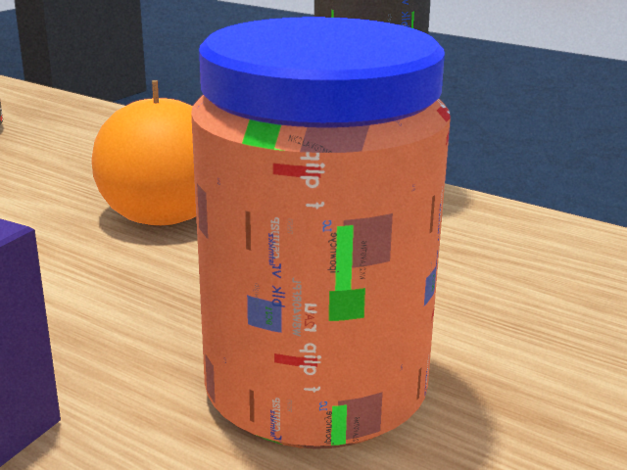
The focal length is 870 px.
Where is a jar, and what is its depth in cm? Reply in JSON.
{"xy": [318, 224], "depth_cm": 22.9}
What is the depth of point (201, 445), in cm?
26.9
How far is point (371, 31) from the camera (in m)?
0.26
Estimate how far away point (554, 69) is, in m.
4.38
